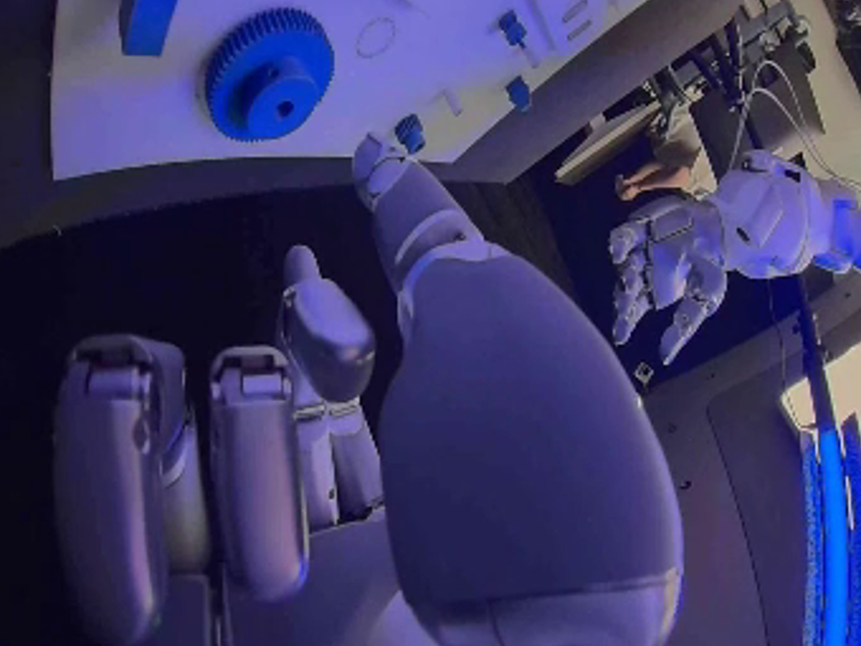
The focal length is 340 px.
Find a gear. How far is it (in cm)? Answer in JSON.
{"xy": [272, 74], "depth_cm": 12.1}
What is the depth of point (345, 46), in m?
0.151
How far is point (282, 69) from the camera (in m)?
0.121
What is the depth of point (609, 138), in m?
1.322
